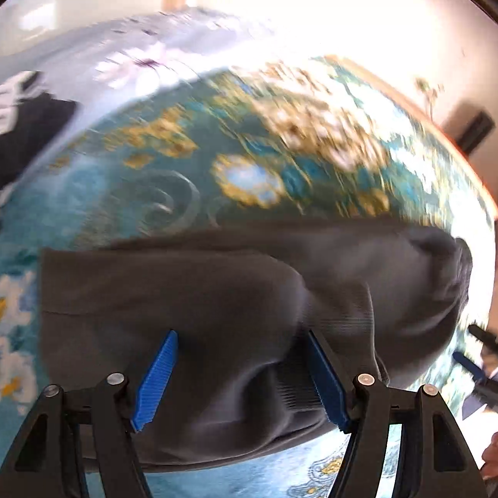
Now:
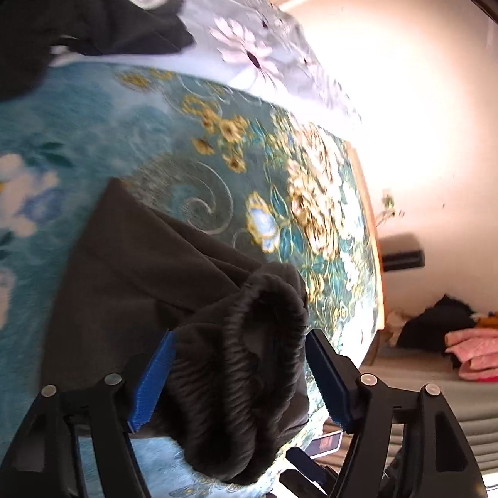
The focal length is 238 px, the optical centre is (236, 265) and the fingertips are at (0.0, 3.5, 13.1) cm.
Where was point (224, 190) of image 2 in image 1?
[177, 180]
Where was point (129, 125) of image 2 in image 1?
[65, 197]
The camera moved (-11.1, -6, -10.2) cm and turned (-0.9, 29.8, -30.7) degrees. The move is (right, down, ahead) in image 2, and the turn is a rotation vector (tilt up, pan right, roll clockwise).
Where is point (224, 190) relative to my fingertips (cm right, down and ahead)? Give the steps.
Same point in image 1: (177, 180)
Lens distortion: small
Corrected for the turn = (177, 180) rotated by (0.9, -29.8, 30.7) degrees = (94, 93)
Disparity in x = 94 - 224 = -130 px
Pixels from centre = 94 - 236 = -142 px
Depth = (focal length * move right - pixels from centre * move ahead) / disparity = (238 * (-11.1) - (-142) * (-10.2)) / (-130) = (-2641.8 - 1448.4) / (-130) = -4090.2 / (-130) = 31.5 cm
Right of the camera: about -1.6 cm
Down from the camera: about -10.3 cm
Offset = (right, down, depth) - fingertips = (-1.6, -10.3, 31.5) - (0.0, 3.5, 13.1) = (-1.6, -13.8, 18.4) cm
If I closed now, would that point be between the fingertips? no
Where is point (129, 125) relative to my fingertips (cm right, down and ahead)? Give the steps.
Same point in image 1: (65, 197)
Lens distortion: too large to triangulate
Depth by eye: about 21.7 cm
Right of the camera: about -12.2 cm
Down from the camera: about -16.1 cm
Offset = (right, down, depth) - fingertips = (-12.2, -16.1, 21.7) - (0.0, 3.5, 13.1) = (-12.2, -19.6, 8.6) cm
If I closed now, would that point be between the fingertips? no
